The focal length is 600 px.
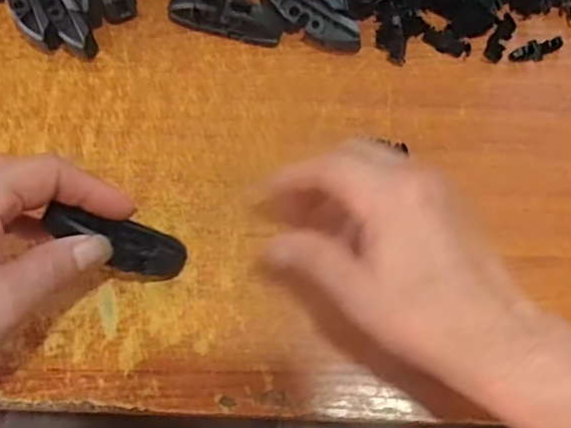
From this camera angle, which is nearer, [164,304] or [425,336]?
[425,336]

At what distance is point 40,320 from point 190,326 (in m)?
0.079

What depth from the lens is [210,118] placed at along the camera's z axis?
363 millimetres

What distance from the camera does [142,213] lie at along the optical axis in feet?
1.119

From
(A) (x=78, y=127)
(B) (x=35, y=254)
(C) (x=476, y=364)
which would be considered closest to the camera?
(C) (x=476, y=364)

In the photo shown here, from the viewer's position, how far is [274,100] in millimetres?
368

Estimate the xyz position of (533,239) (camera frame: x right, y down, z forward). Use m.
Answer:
(0.142, 0.015, 0.336)

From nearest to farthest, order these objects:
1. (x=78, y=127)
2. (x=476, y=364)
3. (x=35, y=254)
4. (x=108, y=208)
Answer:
1. (x=476, y=364)
2. (x=35, y=254)
3. (x=108, y=208)
4. (x=78, y=127)

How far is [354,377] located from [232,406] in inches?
2.56

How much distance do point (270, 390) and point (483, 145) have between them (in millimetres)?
189

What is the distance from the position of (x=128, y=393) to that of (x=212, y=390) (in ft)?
0.140

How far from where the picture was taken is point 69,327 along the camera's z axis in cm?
32.0

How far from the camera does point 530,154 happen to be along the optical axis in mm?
353

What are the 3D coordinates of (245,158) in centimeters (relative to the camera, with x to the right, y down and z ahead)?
(-2.4, -3.3, 35.5)

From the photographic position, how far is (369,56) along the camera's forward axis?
1.241ft

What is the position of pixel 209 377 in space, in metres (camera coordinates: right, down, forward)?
(-0.039, 0.085, 0.312)

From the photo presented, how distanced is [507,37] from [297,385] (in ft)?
0.842

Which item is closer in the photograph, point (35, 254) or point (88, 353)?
point (35, 254)

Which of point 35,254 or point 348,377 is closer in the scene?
point 35,254

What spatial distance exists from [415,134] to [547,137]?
0.081 meters

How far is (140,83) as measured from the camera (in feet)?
1.221

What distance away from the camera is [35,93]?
14.61 inches

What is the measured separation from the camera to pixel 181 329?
320mm
